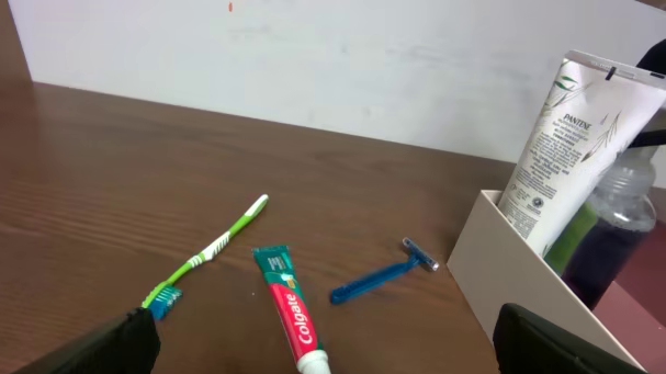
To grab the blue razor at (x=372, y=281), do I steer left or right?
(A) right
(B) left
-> A
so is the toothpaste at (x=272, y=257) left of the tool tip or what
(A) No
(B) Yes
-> B
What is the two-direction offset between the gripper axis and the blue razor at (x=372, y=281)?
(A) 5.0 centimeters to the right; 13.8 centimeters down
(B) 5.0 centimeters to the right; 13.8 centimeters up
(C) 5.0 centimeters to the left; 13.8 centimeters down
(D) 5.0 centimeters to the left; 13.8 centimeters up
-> A
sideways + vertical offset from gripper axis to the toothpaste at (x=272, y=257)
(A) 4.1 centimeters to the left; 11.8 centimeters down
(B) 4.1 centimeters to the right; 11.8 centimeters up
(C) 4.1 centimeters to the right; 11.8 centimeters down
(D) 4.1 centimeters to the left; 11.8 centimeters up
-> A
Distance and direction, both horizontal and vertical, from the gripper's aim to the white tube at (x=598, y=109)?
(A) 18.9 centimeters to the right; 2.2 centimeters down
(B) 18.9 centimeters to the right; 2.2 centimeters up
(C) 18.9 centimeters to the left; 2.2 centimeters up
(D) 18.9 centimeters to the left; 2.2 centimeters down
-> B
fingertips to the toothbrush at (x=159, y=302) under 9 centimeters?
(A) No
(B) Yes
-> A
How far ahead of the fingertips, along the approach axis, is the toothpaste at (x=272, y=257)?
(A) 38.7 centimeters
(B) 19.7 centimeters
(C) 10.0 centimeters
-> B
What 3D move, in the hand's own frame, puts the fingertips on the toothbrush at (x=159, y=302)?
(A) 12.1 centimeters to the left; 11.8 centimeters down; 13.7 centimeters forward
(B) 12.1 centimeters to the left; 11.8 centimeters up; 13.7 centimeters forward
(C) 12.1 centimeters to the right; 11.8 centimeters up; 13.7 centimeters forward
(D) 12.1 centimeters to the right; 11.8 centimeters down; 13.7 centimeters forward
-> A
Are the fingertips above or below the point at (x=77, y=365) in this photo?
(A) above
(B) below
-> A
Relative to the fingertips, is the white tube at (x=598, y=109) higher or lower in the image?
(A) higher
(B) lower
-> A
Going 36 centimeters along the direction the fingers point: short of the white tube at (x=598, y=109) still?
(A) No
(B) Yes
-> A
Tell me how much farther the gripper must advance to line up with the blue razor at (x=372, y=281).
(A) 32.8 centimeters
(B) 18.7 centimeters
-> B
